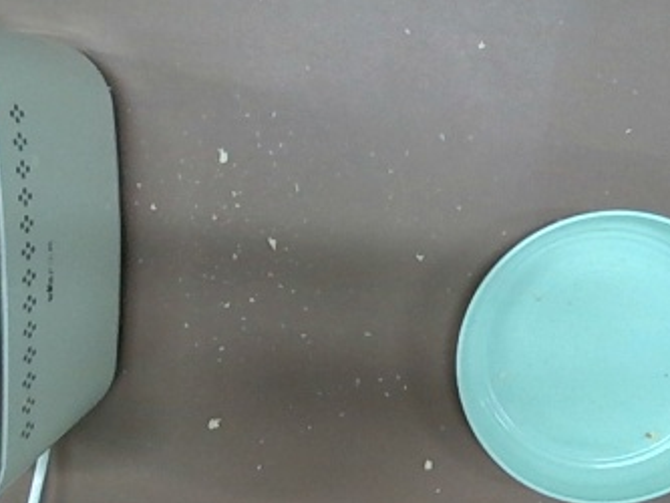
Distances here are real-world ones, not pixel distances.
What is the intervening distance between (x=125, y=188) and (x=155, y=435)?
174 mm

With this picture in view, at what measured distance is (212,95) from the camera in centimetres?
51.0

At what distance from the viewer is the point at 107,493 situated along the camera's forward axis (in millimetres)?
563

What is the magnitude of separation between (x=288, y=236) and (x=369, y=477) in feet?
0.587

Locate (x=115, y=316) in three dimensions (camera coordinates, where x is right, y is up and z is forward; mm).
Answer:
(-143, -43, 515)

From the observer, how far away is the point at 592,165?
498 millimetres

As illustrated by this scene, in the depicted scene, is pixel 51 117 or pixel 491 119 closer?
pixel 51 117

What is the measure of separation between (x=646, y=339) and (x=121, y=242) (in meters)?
0.356

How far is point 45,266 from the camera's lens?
15.89 inches

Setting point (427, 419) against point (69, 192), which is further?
point (427, 419)

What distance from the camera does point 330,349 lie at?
53.2 centimetres

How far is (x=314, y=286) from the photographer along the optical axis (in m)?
0.526

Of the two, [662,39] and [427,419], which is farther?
[427,419]

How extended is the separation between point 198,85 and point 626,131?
10.96 inches

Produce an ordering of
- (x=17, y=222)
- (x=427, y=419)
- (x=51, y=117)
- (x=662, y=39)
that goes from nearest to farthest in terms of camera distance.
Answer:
1. (x=17, y=222)
2. (x=51, y=117)
3. (x=662, y=39)
4. (x=427, y=419)

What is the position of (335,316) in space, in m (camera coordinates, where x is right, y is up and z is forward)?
(0.000, -0.044, 0.528)

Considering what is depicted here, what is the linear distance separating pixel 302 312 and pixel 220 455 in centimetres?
12.0

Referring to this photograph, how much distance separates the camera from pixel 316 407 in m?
0.540

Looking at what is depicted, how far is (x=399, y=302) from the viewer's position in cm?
52.3

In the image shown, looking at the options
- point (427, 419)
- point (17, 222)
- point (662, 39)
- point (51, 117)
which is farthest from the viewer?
point (427, 419)

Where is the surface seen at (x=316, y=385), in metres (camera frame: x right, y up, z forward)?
(-0.012, -0.092, 0.537)

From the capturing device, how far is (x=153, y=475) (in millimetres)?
558

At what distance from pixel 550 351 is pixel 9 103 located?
1.171ft
